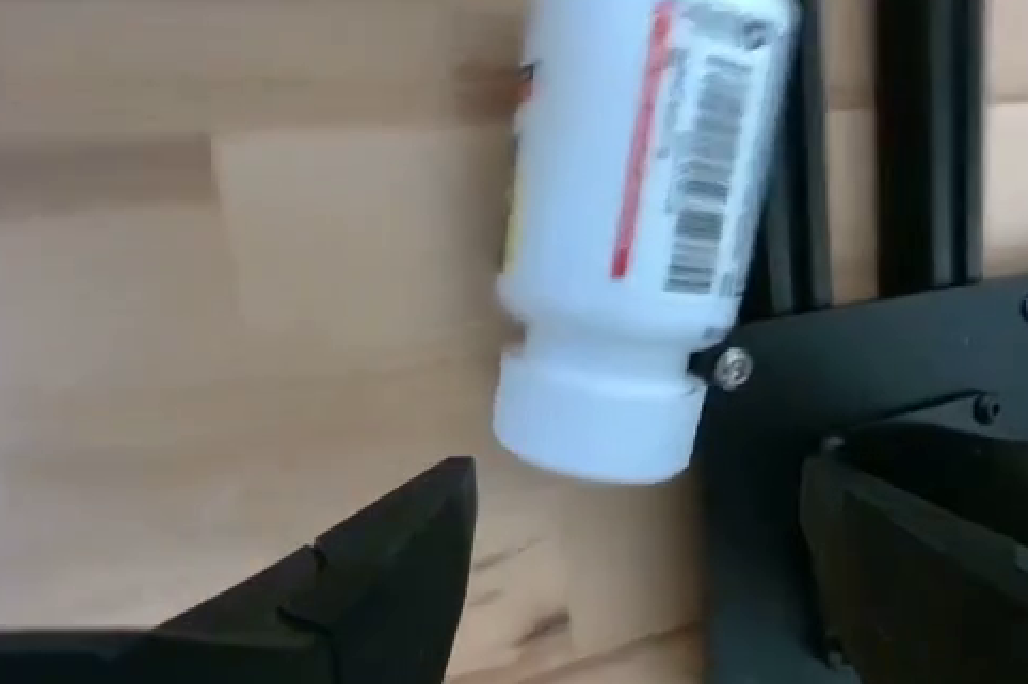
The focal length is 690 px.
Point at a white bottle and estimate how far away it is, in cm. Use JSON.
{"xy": [655, 50], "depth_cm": 11.3}
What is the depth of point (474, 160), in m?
0.156
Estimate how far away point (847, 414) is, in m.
0.175
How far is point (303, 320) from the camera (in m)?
0.148
